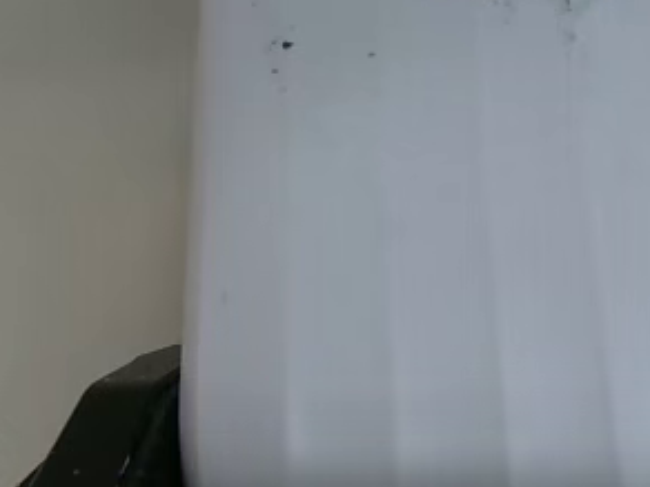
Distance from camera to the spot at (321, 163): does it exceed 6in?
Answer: no
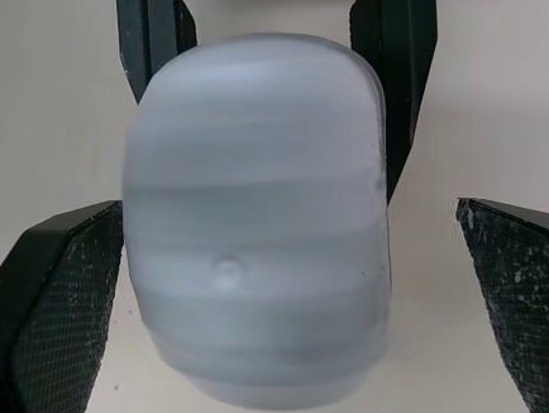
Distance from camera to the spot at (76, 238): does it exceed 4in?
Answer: no
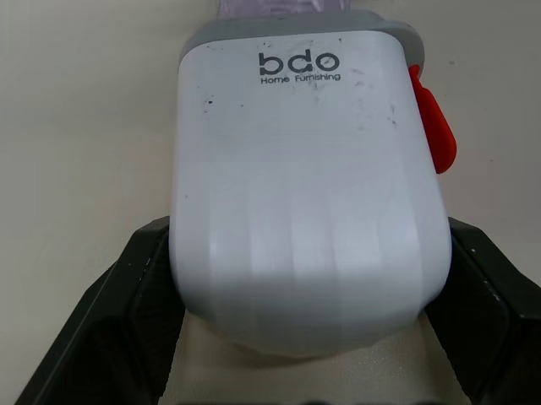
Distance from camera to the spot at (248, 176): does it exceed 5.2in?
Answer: no
